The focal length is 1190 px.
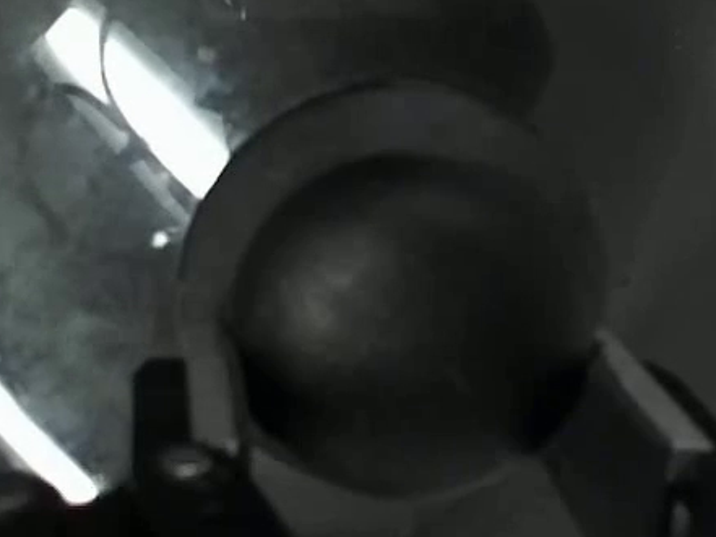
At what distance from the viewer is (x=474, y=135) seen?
0.537 ft

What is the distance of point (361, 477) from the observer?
0.16 m

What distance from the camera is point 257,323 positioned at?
6.13 inches

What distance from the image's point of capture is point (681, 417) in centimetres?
14.4

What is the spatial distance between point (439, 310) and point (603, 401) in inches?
0.90

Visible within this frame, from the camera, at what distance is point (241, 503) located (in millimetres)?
120

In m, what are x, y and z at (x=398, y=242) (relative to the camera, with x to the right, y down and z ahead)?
(0.005, -0.003, 0.154)

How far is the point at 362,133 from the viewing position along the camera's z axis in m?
0.16

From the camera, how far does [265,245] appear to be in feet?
0.51

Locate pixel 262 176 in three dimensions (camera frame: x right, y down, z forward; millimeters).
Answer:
(-13, -13, 161)

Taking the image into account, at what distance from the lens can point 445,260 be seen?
6.07 inches

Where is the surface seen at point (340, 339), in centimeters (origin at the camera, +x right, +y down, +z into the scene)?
(-0.3, 0.9, 15.4)

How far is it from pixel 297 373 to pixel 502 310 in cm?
2.7

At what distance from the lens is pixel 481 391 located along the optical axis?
6.17 inches
